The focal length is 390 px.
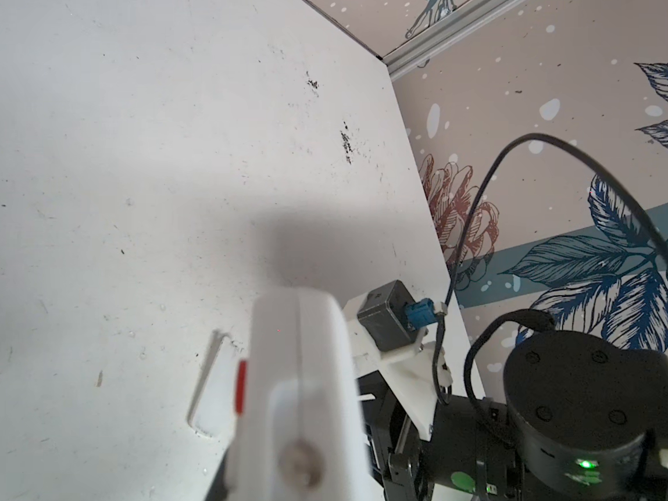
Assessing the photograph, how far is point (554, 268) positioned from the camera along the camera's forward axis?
0.751m

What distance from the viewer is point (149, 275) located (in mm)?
249

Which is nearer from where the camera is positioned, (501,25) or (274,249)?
(274,249)

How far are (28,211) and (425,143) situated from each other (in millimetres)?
782

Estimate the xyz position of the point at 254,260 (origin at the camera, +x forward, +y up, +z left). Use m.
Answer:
(0.340, -0.008, 0.072)

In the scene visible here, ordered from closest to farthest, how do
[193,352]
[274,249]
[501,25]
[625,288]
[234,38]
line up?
[193,352] < [274,249] < [234,38] < [625,288] < [501,25]

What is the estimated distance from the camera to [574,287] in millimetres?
737

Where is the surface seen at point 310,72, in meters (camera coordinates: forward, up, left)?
(0.531, 0.229, 0.035)

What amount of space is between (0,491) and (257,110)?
1.151ft

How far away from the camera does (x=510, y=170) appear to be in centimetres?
78.0

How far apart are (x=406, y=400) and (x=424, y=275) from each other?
16.26 inches

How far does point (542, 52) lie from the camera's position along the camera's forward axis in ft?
2.445

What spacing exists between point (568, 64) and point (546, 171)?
171 mm

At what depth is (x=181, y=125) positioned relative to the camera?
0.308 meters

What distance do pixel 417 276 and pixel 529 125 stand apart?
34.9 cm

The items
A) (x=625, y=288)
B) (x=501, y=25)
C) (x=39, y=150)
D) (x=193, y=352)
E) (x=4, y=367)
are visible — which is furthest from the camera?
(x=501, y=25)

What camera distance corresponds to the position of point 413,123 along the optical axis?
875 millimetres

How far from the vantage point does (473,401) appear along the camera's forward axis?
0.286 meters

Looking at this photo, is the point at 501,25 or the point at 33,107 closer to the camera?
the point at 33,107

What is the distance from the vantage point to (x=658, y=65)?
2.179ft

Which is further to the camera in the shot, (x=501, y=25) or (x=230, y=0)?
(x=501, y=25)

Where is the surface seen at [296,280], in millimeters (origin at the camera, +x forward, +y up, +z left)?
(383, -27, 39)

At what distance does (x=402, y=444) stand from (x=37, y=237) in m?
0.255
